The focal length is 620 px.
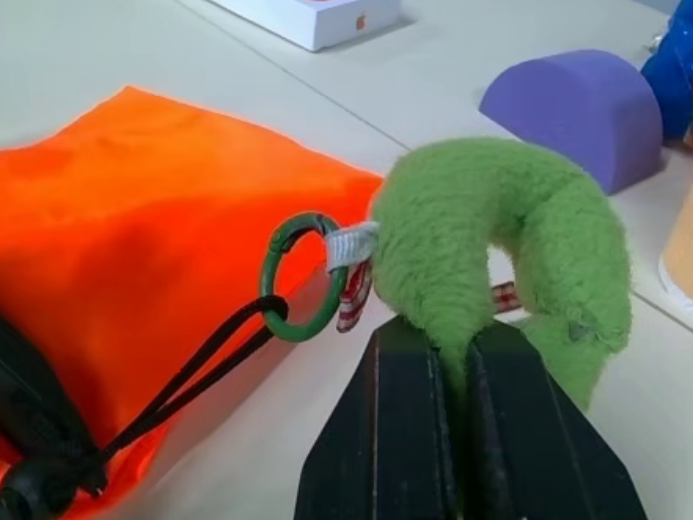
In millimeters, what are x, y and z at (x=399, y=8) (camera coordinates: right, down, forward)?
(41, -192, 484)

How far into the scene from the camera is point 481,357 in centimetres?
7.6

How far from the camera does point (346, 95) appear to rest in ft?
1.283

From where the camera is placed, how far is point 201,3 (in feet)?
1.531

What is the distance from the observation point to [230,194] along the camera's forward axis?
24.7cm

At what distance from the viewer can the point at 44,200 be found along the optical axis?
0.777 feet

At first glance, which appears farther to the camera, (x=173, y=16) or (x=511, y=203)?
(x=173, y=16)

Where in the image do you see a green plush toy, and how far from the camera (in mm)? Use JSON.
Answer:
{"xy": [509, 227], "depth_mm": 110}

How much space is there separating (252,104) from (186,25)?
0.379ft

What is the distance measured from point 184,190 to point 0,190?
0.067 metres

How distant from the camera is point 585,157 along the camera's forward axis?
34.0 centimetres

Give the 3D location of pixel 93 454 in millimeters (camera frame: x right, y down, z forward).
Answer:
(-65, 51, 160)

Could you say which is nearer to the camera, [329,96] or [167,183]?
[167,183]

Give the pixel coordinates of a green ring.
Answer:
(299, 278)

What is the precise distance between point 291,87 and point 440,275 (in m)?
0.323

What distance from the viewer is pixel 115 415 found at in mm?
181

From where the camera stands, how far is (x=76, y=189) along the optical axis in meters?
0.245

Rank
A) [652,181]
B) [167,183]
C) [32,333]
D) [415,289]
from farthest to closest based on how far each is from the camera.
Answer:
[652,181], [167,183], [32,333], [415,289]

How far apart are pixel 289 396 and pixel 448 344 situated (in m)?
0.133
